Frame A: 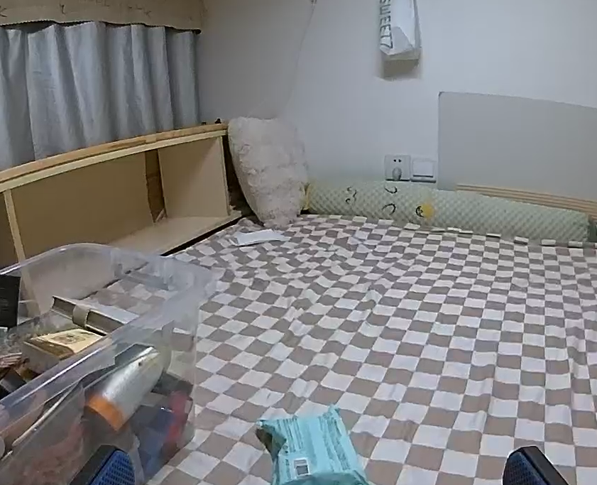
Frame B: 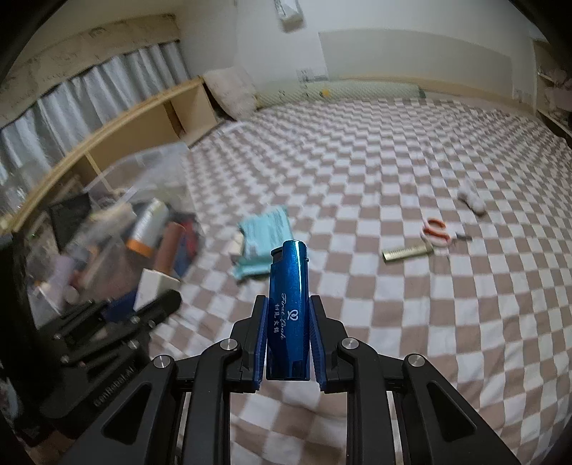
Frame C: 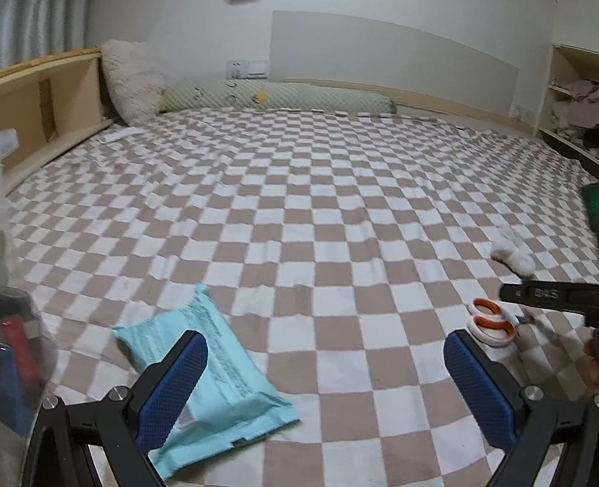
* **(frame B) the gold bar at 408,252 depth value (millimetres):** 287
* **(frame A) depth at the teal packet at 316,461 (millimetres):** 392
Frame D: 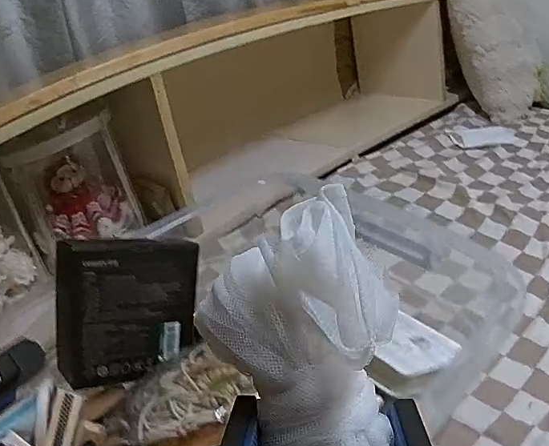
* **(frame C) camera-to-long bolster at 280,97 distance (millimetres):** 934
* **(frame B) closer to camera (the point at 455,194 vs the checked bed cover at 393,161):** point at 455,194
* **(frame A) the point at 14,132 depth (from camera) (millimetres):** 941
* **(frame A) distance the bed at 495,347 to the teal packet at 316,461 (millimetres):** 375
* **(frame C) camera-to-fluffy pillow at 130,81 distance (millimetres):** 704
